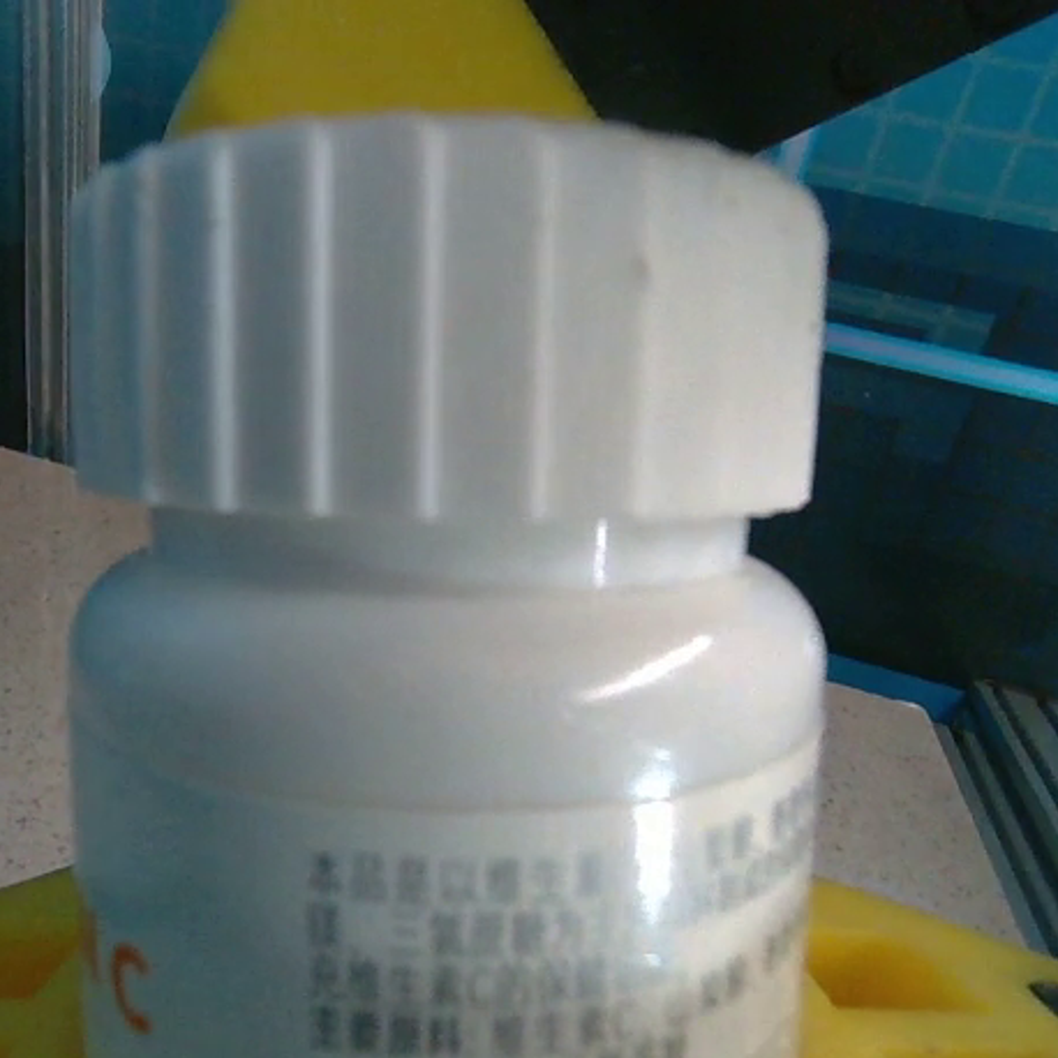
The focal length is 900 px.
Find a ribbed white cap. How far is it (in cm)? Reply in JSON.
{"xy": [428, 317], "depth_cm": 4.9}
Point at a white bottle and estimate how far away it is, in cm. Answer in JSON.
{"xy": [449, 687], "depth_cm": 4.8}
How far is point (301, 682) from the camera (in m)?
0.05
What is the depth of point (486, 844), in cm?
4.8
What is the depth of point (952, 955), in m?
0.07
